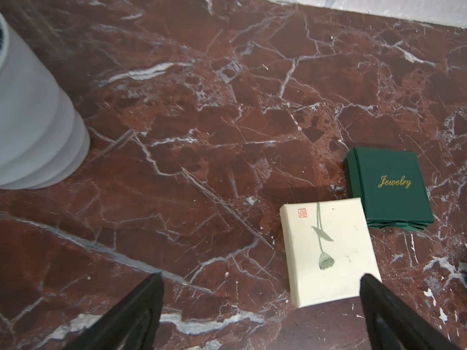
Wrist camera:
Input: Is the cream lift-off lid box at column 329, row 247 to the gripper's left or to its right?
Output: Horizontally, the cream lift-off lid box is offset from the gripper to the right.
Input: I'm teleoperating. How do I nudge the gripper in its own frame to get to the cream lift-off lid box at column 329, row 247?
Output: Measured from the fingertips in the gripper frame, the cream lift-off lid box at column 329, row 247 lies 2.6 in to the right, 2.4 in down and 3.2 in forward.
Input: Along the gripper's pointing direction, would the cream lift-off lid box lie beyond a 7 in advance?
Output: Nope
